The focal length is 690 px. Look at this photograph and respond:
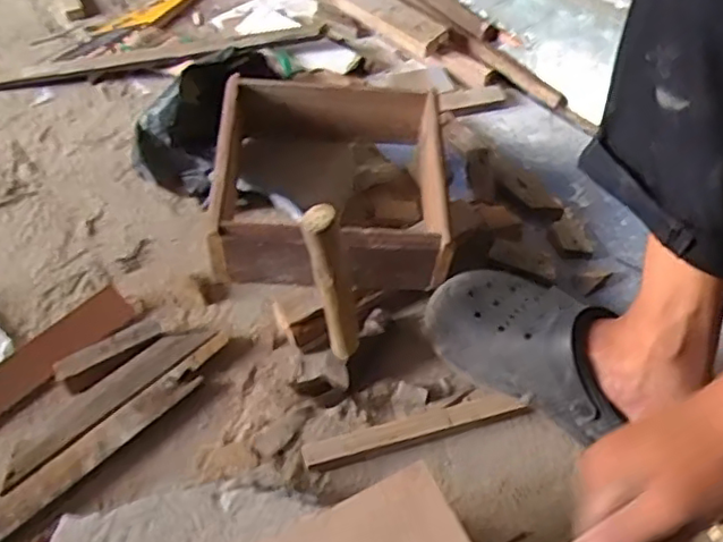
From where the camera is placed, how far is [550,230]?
779 mm

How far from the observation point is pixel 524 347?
0.609 meters

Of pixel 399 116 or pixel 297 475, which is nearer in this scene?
pixel 297 475

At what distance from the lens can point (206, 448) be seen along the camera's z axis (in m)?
0.649

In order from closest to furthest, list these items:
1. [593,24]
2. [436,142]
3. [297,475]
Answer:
1. [297,475]
2. [436,142]
3. [593,24]

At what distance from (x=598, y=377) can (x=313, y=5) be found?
2.365 feet

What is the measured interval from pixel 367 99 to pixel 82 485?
0.454m

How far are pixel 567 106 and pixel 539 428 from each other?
1.499 ft

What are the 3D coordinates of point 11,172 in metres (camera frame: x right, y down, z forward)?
(-0.417, -0.119, 0.859)

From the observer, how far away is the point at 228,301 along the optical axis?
74.7 centimetres

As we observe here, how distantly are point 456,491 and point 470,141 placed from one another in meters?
0.437

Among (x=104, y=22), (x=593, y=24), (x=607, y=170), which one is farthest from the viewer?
(x=104, y=22)

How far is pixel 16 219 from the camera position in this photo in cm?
81.3

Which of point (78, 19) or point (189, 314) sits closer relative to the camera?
point (189, 314)

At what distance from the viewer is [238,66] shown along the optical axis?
0.857 metres

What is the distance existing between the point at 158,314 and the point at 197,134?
28.1 centimetres

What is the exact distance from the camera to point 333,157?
847 mm

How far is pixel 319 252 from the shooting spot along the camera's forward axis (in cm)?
54.2

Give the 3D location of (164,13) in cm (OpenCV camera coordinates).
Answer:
(-29.4, -38.7, 104.1)

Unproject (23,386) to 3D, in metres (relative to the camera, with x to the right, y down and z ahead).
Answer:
(-0.309, 0.104, 0.674)

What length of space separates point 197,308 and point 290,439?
6.98 inches

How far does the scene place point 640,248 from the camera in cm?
77.0

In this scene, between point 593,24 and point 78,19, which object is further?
point 78,19
